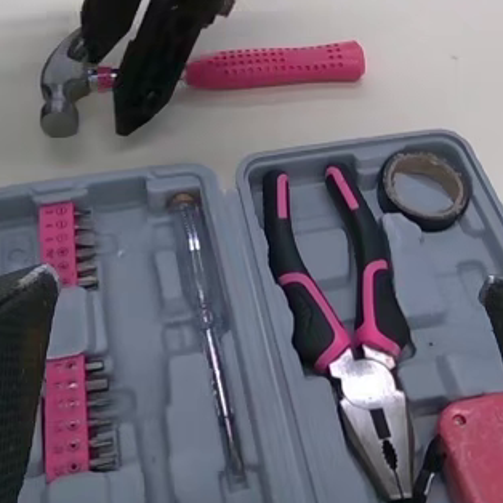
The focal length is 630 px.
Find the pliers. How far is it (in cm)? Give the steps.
Position in the image: (370, 394)
Opposite edges: (294, 347), (404, 317)
Apparent size = √((404 − 294)² + (347 − 317)²) = 114 px
True size ≈ 4.8 cm
Distance = focal length × true size / apparent size = 630 × 4.8 / 114 = 26.5 cm
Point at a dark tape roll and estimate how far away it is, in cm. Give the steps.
Position in the image: (430, 165)
Opposite edges: (381, 169), (465, 209)
Apparent size = √((465 − 381)² + (209 − 169)²) = 93 px
True size ≈ 4.3 cm
Distance = focal length × true size / apparent size = 630 × 4.3 / 93 = 29.1 cm
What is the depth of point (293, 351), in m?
0.255
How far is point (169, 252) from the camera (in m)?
0.284
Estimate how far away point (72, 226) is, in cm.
28.9
